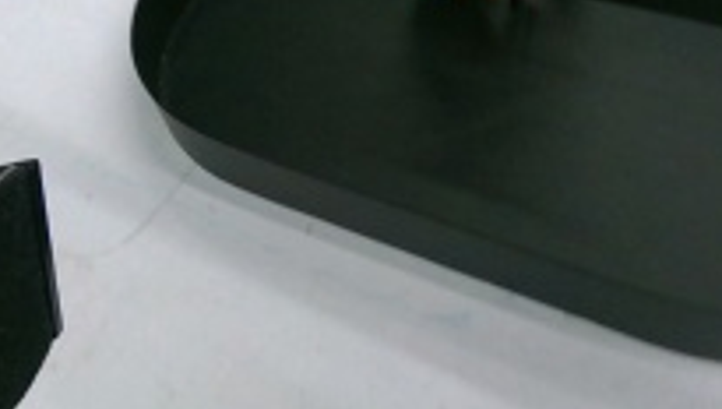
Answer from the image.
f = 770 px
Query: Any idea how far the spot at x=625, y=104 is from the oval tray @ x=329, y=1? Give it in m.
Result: approximately 0.128 m
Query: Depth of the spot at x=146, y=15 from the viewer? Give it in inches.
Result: approximately 11.9 in
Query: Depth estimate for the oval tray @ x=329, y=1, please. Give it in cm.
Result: approximately 32.2 cm
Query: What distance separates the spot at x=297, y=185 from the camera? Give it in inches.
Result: approximately 9.9 in
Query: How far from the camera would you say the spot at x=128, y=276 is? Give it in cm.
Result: approximately 26.4 cm
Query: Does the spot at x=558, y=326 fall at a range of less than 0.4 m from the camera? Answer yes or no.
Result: yes
